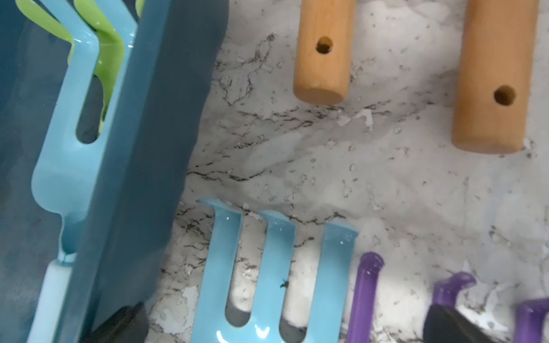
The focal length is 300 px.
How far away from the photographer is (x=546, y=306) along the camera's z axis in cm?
11.9

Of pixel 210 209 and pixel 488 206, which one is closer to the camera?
pixel 488 206

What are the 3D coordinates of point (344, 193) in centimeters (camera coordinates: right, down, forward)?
(3.2, 0.9, 13.8)

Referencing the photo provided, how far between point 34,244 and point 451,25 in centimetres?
23.1

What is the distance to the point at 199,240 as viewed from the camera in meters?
0.15

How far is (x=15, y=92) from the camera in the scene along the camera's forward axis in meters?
0.17

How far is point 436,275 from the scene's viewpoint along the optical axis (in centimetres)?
13.0

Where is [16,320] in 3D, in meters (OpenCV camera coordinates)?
(-0.138, 0.074, 0.169)

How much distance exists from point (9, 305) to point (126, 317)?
133 millimetres

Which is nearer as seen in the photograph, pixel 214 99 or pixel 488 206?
pixel 488 206

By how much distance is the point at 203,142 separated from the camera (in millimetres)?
152

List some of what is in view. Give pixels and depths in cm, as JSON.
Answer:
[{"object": "light blue hand rake", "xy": [66, 148], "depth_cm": 13.2}]

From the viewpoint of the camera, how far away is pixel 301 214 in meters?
0.14

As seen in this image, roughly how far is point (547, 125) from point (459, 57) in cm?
4.6

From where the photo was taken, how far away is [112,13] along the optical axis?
121 millimetres

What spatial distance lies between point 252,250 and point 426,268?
7.7 cm

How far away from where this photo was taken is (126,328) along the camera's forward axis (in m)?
0.09
